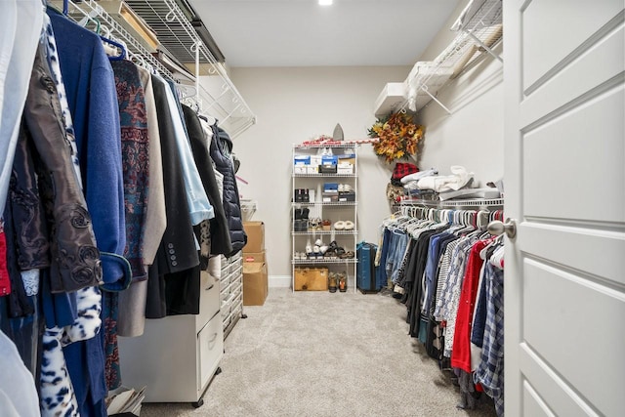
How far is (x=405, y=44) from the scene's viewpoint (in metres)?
2.98

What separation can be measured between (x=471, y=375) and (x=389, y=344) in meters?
0.70

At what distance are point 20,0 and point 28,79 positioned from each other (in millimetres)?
142

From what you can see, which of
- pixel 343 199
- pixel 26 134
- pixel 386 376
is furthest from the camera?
pixel 343 199

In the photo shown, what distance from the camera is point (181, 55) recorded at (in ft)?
7.55

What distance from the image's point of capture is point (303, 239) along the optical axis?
3.53 metres

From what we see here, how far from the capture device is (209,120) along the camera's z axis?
1779 millimetres

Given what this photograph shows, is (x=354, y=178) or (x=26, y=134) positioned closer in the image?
(x=26, y=134)

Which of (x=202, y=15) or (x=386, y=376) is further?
(x=202, y=15)

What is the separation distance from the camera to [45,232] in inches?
20.0

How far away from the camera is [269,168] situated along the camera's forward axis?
353 centimetres

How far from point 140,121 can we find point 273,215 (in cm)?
268

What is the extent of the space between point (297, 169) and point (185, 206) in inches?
91.3

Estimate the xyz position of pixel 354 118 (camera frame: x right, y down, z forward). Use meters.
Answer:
(0.52, -1.13, 3.52)

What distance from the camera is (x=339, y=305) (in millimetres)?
2848

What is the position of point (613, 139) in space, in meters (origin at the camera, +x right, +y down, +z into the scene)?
(0.57, -0.13, 0.53)

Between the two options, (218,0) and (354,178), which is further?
(354,178)

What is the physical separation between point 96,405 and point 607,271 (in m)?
1.14

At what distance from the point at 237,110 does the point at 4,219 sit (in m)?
2.88

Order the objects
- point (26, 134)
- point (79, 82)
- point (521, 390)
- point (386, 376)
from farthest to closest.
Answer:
point (386, 376) > point (521, 390) > point (79, 82) > point (26, 134)

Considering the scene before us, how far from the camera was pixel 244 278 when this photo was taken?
9.24ft

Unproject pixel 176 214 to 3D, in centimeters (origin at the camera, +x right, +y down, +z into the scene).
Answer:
(-47, 2, 96)

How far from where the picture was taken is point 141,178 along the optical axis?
0.88 metres
